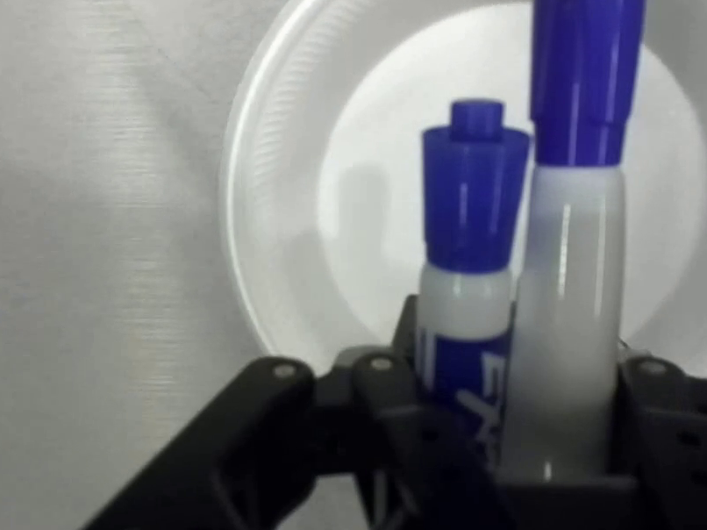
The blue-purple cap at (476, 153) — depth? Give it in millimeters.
About 112 mm from the camera.
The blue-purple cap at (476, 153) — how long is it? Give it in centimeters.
Looks like 3.1 cm.
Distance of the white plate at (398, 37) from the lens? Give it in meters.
0.243 m.
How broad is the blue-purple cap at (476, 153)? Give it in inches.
The blue-purple cap at (476, 153): about 0.7 in.
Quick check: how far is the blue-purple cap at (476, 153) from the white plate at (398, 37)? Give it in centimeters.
Around 14.5 cm, point to point.
